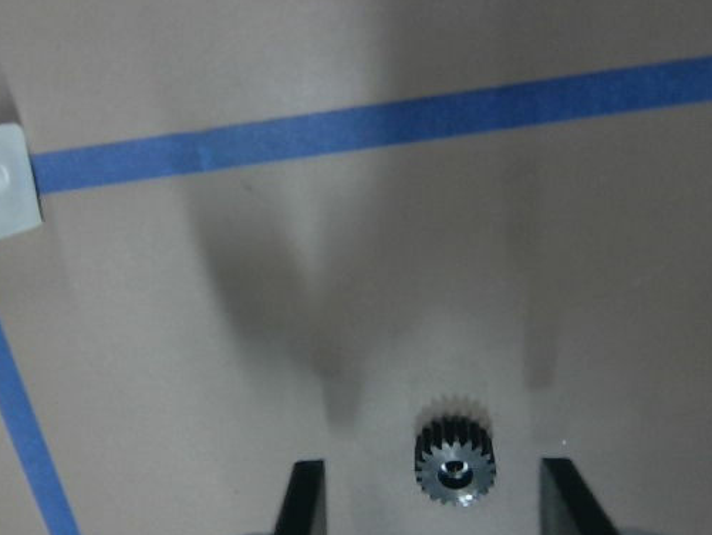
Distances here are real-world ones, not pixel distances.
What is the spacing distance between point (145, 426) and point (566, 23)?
15.4 cm

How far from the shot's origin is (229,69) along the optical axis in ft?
0.51

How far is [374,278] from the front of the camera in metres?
0.17

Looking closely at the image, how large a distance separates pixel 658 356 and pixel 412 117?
9.0 centimetres

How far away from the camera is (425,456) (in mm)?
176

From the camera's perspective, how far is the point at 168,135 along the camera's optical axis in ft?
0.53

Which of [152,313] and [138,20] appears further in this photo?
[152,313]

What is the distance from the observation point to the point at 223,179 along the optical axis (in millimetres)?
164

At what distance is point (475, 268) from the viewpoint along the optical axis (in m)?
0.17

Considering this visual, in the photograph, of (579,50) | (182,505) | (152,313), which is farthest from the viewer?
(182,505)

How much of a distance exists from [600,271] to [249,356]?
95 millimetres

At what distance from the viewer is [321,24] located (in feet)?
0.49

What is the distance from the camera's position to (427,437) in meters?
0.18

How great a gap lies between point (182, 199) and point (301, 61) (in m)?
0.05

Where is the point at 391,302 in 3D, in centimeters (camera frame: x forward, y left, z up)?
(17.2, -0.9, -0.9)

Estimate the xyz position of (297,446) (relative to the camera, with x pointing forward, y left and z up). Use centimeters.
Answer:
(19.0, 1.7, -5.1)

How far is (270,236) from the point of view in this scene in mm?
169

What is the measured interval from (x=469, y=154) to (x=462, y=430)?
0.245ft

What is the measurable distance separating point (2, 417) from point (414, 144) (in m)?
0.14

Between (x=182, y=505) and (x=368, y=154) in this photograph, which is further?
(x=182, y=505)

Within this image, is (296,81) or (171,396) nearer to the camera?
(296,81)

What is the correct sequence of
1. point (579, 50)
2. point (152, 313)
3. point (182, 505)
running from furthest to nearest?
1. point (182, 505)
2. point (152, 313)
3. point (579, 50)

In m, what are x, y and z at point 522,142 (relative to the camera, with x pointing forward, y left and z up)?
(0.155, -0.039, 0.030)
